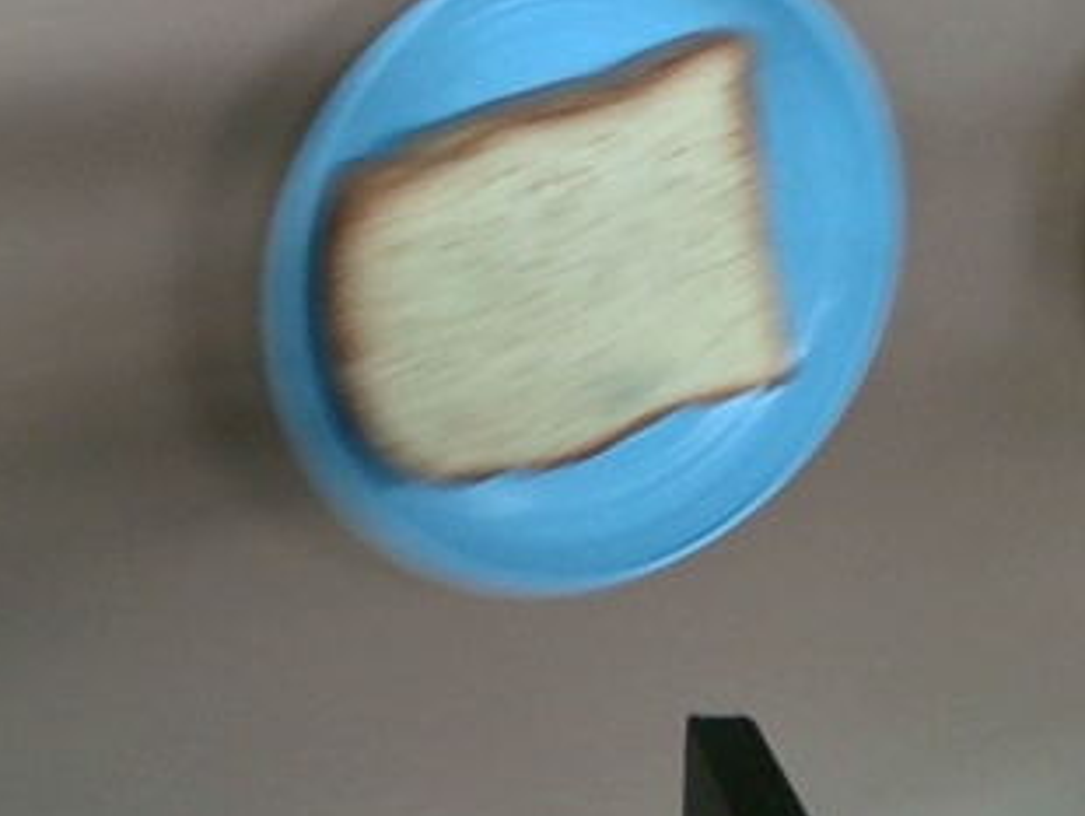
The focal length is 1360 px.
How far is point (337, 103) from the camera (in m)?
0.361
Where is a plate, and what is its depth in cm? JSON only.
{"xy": [554, 8], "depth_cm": 38.6}
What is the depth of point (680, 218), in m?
0.396
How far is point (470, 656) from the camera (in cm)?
44.1
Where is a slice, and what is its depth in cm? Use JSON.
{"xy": [554, 271], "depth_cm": 38.8}
